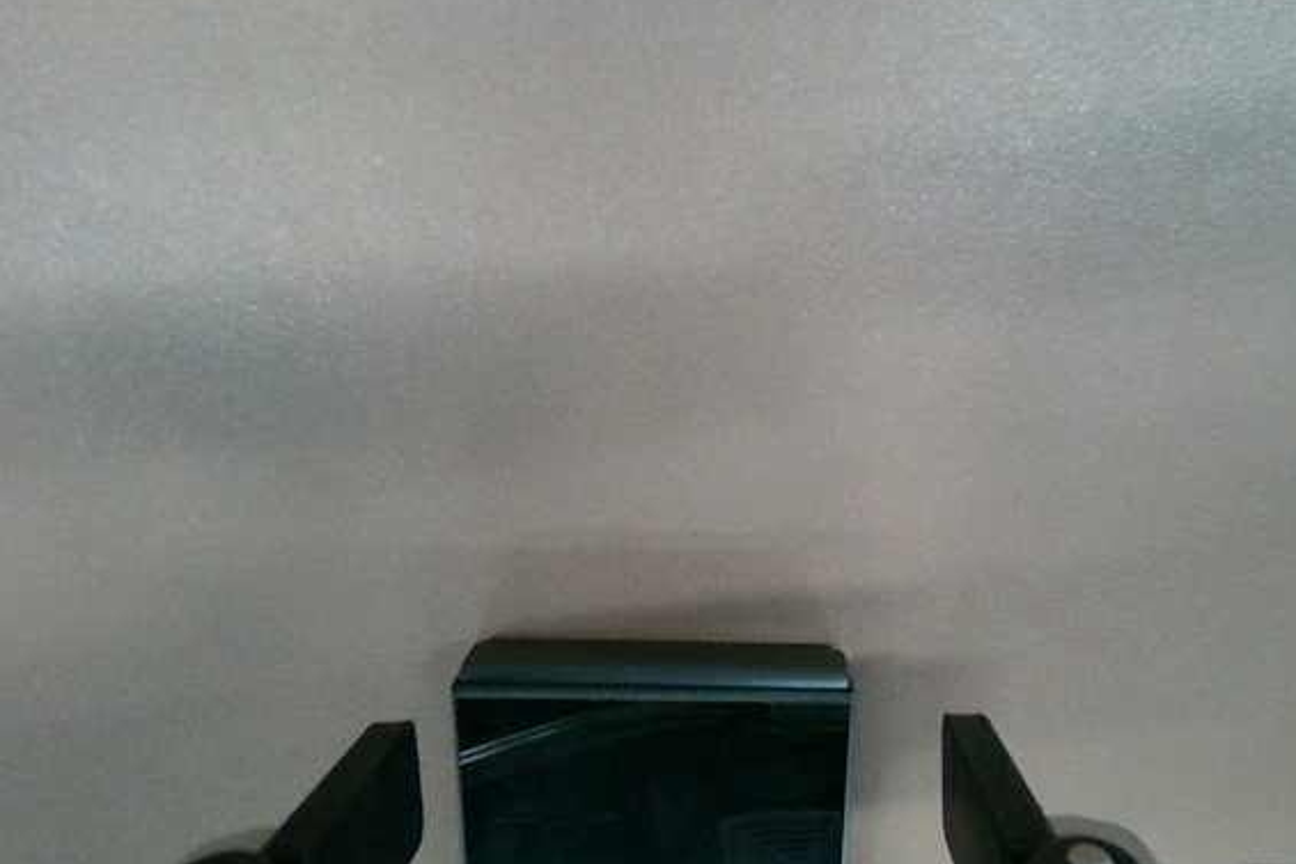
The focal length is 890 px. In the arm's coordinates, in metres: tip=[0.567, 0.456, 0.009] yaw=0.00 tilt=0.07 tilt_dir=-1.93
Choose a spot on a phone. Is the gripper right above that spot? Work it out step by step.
Phone: at (654, 796)
Where the gripper would land: (681, 734)
Error right in the image ~ -0.005 m
Error up in the image ~ -0.010 m
Image right, in the arm's axes = (cos(yaw), sin(yaw)) = (cos(0.00), sin(0.00)) = (1.000, 0.000)
Image up, in the arm's axes = (-sin(yaw), cos(yaw)) = (0.000, 1.000)
Move = error right * image right + error up * image up = -0.005 * (1.000, 0.000) + (-0.010) * (0.000, 1.000) = (-0.005, -0.010) m
Target = tip + move = (0.567, 0.456) + (-0.005, -0.010) = (0.562, 0.446) m
Distance to move = sqrt((-0.005)**2 + (-0.010)**2) = 0.011 m
Lined up (within 0.02 m)? 0.011 < 0.02, so yes
